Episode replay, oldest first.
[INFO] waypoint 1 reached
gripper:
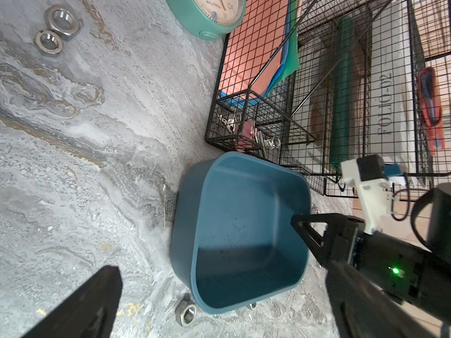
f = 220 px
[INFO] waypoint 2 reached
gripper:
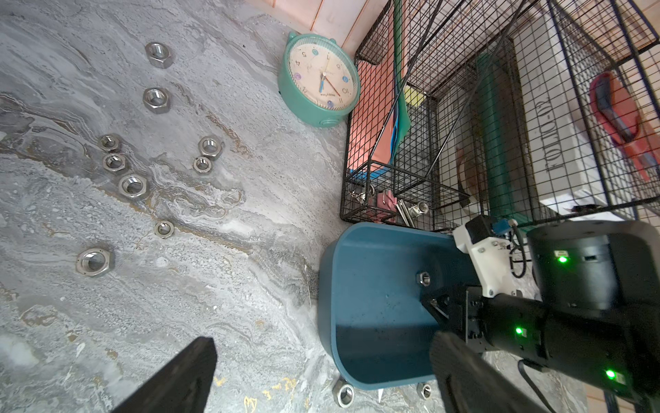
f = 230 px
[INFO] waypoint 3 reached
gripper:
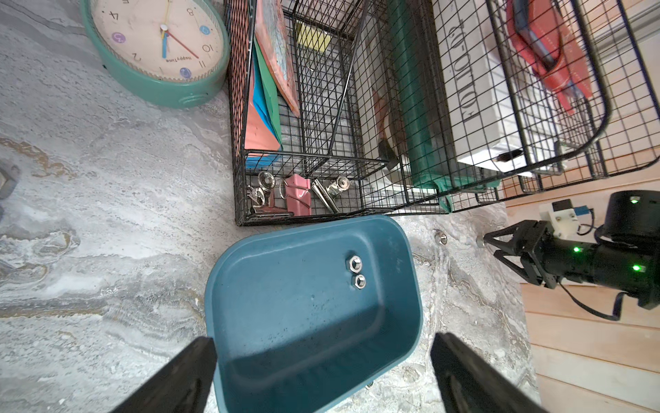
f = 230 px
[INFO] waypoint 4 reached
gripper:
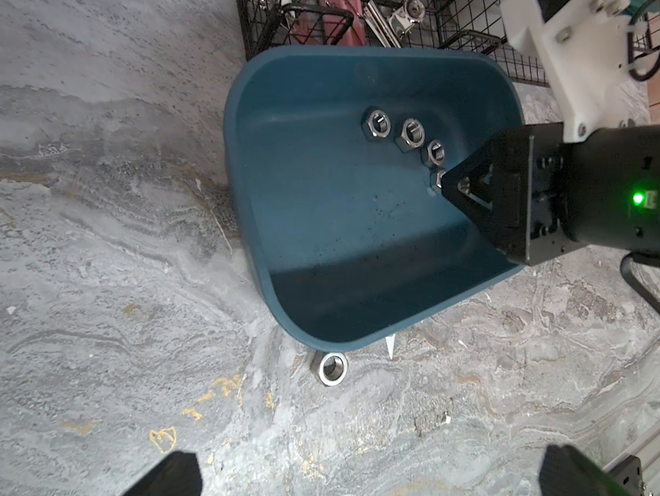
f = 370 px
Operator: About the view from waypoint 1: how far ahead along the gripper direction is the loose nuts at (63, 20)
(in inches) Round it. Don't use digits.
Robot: six inches
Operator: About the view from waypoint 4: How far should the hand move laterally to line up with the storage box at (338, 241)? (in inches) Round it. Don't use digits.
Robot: left by one inch
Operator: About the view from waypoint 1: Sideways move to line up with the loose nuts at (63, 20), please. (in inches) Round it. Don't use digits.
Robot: left by six inches
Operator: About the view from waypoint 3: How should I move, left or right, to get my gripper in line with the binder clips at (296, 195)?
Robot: left
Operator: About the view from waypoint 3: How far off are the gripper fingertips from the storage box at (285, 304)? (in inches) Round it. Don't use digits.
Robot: eight inches
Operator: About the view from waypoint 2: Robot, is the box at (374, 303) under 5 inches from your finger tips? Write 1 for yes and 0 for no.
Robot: 0
